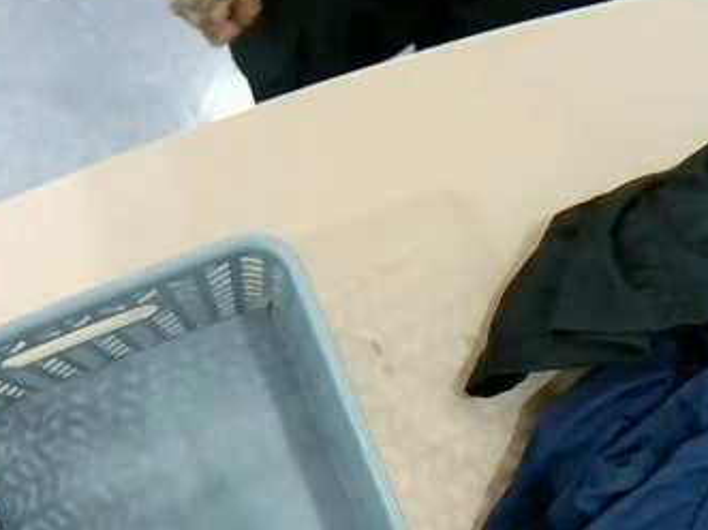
Q: What depth does the camera see the surface at <366, 349> at?
(A) 23.8 centimetres (B) 45.8 centimetres (C) 12.3 centimetres (D) 88.4 centimetres
A: B
Q: Need the camera-distance difference: the surface at <163, 69> minus the surface at <574, 520>.
(A) 153.4 centimetres (B) 225.1 centimetres (C) 330.3 centimetres (D) 104.6 centimetres
A: D
Q: Give me the depth of the surface at <144, 471>.
(A) 74.8 centimetres (B) 42.6 centimetres (C) 230.8 centimetres (D) 131.4 centimetres
A: B
Q: How much distance separates the camera from the surface at <142, 520>?
(A) 41.9 centimetres (B) 8.9 centimetres (C) 19.3 centimetres
A: A
